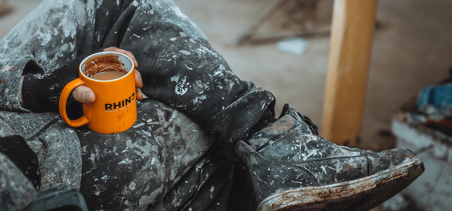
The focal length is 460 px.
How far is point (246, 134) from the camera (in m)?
0.709
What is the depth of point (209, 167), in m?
0.760
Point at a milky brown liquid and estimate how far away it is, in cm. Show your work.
Pixel: (108, 75)
Edges: (90, 77), (125, 74)
Size in pixels = √((125 − 90)² + (77 − 74)²) = 35 px
True size ≈ 4.8 cm
Distance from the camera = focal length × true size / size in pixels = 460 × 4.8 / 35 = 63.1 cm
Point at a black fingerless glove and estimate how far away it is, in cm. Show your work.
Pixel: (51, 87)
Edges: (24, 105), (102, 49)
Size in pixels = √((102 − 24)² + (105 − 49)²) = 96 px
True size ≈ 13.5 cm
Distance from the camera = focal length × true size / size in pixels = 460 × 13.5 / 96 = 64.7 cm
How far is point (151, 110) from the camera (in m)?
0.722
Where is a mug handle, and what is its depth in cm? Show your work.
Pixel: (64, 100)
Edges: (69, 82), (72, 126)
Size in pixels = √((72 − 69)² + (126 − 82)²) = 44 px
True size ≈ 5.7 cm
Distance from the camera = focal length × true size / size in pixels = 460 × 5.7 / 44 = 59.6 cm
